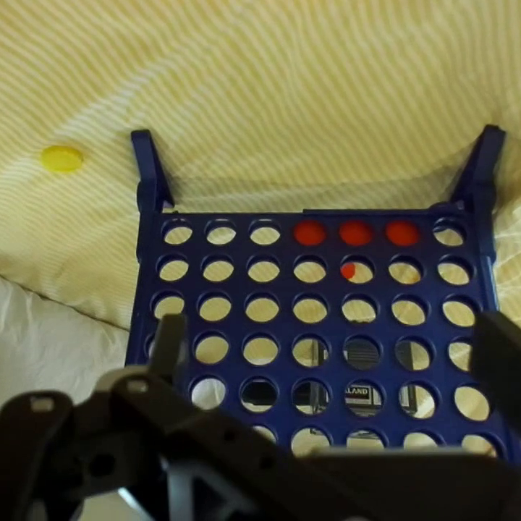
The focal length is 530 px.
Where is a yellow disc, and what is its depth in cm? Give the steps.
Position in the image: (61, 159)
Opposite edges: (38, 159), (85, 159)
Apparent size = 85 - 38 = 47 px
True size: about 3.7 cm
Distance from the camera = focal length * true size / apparent size = 530 * 3.7 / 47 = 41.7 cm
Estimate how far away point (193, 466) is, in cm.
8.8
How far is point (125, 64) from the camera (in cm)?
35.3
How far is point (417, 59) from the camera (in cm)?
33.5
